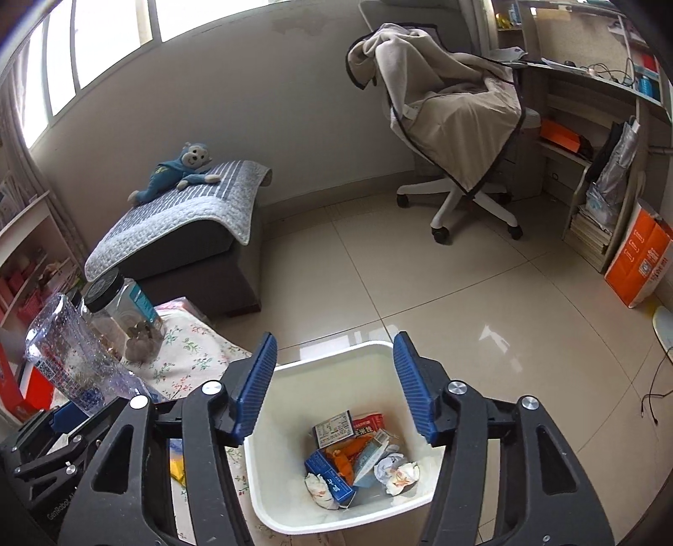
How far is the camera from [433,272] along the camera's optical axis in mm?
797

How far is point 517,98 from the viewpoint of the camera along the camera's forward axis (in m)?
0.54

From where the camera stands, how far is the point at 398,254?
0.89 metres

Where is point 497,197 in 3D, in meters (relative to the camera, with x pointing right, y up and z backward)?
(0.793, 0.384, -1.062)

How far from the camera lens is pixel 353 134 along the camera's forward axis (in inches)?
42.98

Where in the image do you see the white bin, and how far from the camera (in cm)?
(337, 357), 33.8 cm

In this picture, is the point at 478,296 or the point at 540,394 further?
the point at 478,296

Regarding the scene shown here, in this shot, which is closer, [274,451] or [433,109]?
[274,451]

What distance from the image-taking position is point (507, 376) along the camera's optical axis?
0.49 meters

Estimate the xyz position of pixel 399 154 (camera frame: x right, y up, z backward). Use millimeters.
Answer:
(322, 618, -1203)

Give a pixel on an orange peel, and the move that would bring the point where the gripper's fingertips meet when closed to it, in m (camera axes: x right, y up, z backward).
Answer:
[343,456], offset (0.011, -0.288, -0.254)

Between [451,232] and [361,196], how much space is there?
1.742 feet

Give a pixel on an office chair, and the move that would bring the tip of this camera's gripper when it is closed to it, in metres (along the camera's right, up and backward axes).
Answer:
[449,205], offset (0.427, 0.302, -0.775)

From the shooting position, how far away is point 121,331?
1.036 feet

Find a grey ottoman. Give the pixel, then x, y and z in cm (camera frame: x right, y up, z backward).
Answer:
[181,235], at (-37.8, 9.6, -54.8)

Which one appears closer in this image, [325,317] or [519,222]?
[325,317]

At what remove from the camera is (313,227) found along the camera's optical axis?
3.738ft

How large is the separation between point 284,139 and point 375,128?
0.43 metres

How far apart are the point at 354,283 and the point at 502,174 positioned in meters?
0.97

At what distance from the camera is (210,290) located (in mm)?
688

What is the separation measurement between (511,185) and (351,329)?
106.0 cm
